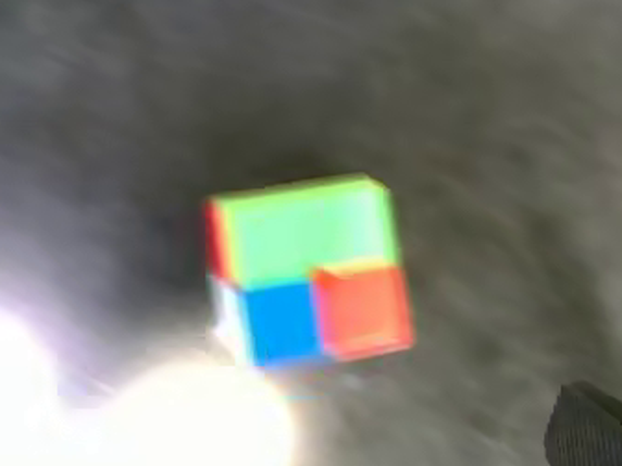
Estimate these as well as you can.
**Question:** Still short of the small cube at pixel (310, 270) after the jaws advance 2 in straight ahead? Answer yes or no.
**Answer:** yes

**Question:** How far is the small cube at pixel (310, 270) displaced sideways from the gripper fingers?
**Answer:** For the small cube at pixel (310, 270): 1.3 cm right.

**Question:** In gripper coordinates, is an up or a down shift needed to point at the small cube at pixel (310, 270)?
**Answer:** To aim directly at the small cube at pixel (310, 270), the end effector must shift, in its own frame, down.

